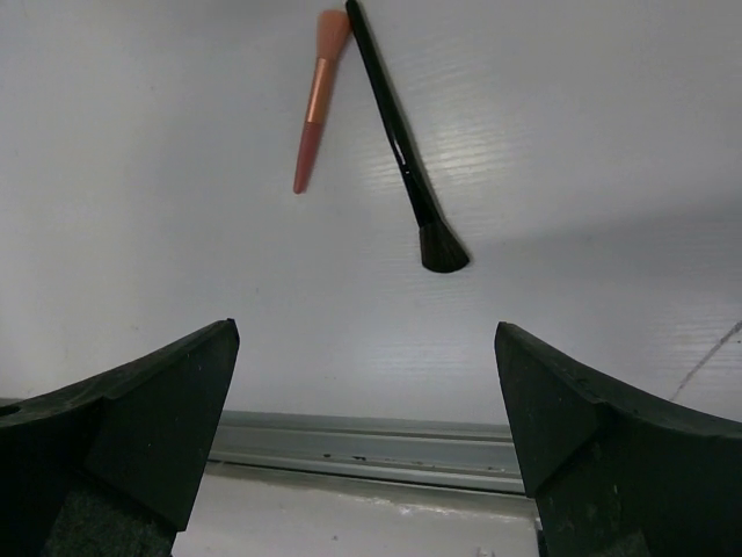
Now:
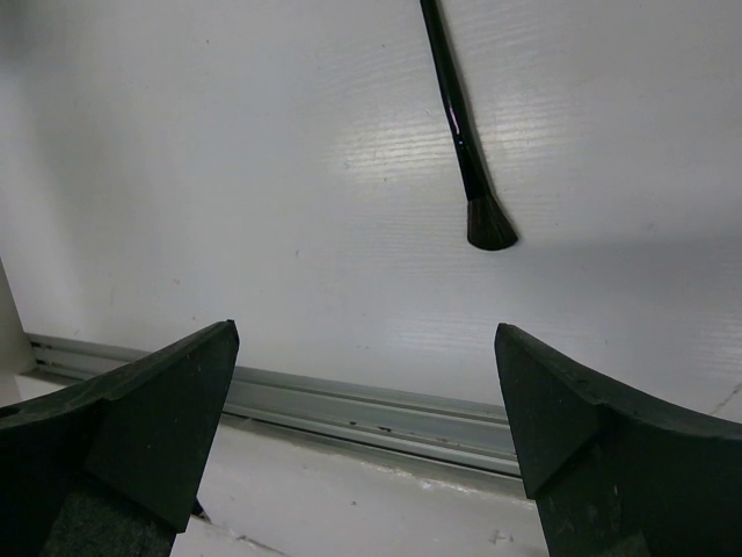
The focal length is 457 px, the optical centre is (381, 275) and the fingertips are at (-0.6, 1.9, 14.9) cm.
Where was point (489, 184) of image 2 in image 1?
[438, 209]
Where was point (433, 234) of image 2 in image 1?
[388, 262]
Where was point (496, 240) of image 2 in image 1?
[449, 263]
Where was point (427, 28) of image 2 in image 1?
[366, 68]
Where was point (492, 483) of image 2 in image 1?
[470, 501]
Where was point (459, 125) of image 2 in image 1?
[405, 157]
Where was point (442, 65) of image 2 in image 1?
[383, 101]
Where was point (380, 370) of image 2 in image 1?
[350, 399]
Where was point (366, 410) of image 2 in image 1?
[339, 440]
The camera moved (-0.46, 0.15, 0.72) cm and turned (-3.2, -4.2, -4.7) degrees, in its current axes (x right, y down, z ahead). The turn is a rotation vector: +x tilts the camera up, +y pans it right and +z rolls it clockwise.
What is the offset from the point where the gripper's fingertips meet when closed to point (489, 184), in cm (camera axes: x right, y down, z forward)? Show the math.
Match in image 1: (438, 209)
Lens distortion: small
With the camera's turn undone = (438, 209) rotated by (3.2, 4.2, 4.7) degrees = (480, 188)
Parallax in x = 480 - 489 = -9 px, too small to triangulate
Depth by eye ≈ 27.1 cm
Right of the camera = (x - centre x) * depth / focal length = (489 - 381) * 27.1 / 457 = 6.4 cm
Down from the camera = (y - centre y) * depth / focal length = (184 - 275) * 27.1 / 457 = -5.4 cm
From the fingertips = (right, down, depth) - fingertips = (6.4, -5.4, 27.1) - (-0.6, 1.9, 14.9) = (7.0, -7.3, 12.2) cm
If I closed now, would that point be between the fingertips? no
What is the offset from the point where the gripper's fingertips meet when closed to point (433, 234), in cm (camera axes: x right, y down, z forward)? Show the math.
Match in image 1: (388, 262)
Lens distortion: small
With the camera's turn undone = (388, 262) rotated by (3.2, 4.2, 4.7) degrees = (424, 238)
Parallax in x = 424 - 433 = -9 px, too small to triangulate
Depth by eye ≈ 29.8 cm
Right of the camera = (x - centre x) * depth / focal length = (433 - 381) * 29.8 / 457 = 3.4 cm
Down from the camera = (y - centre y) * depth / focal length = (234 - 275) * 29.8 / 457 = -2.7 cm
From the fingertips = (right, down, depth) - fingertips = (3.4, -2.7, 29.8) - (-0.6, 1.9, 14.9) = (4.0, -4.6, 14.9) cm
If I closed now, would that point be between the fingertips? no
